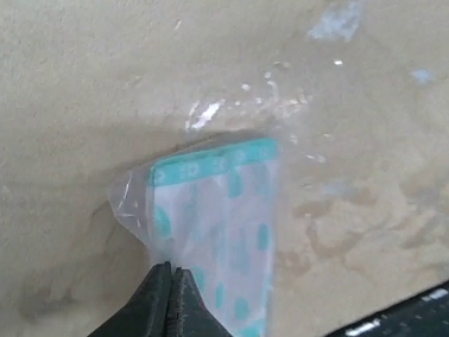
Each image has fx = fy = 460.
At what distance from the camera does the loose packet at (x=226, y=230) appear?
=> Somewhere near 18.5 centimetres.
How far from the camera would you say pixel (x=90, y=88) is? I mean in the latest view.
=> Roughly 16.3 centimetres.
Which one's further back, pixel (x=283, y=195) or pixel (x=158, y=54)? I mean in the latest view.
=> Pixel (x=283, y=195) is further away.
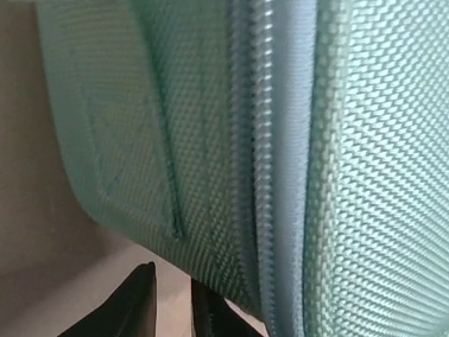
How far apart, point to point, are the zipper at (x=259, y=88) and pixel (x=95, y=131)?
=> ~5.4 centimetres
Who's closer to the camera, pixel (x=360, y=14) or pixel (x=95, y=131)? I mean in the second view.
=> Pixel (x=360, y=14), it seems.
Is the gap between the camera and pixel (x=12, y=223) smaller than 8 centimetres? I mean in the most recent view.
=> Nope.
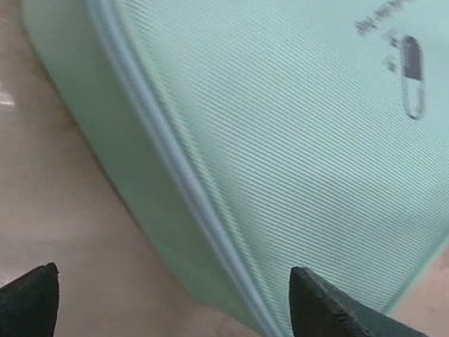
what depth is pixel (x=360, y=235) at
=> Roughly 21.8 centimetres from the viewpoint.
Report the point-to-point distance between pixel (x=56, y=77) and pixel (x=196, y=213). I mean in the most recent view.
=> I get 9.7 centimetres.
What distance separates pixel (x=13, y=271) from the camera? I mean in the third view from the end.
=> That's 16.7 centimetres.
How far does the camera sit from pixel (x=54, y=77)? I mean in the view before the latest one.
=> Approximately 12.1 centimetres.
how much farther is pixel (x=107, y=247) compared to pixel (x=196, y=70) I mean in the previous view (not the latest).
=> Around 8.5 centimetres, I think.
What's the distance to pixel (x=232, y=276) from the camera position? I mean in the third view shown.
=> Roughly 19.3 centimetres.
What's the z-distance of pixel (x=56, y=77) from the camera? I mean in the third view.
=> Looks like 21.6 centimetres.
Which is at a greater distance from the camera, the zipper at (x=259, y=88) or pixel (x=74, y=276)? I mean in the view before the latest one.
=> It's pixel (x=74, y=276).
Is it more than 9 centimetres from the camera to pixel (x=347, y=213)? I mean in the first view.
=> Yep.
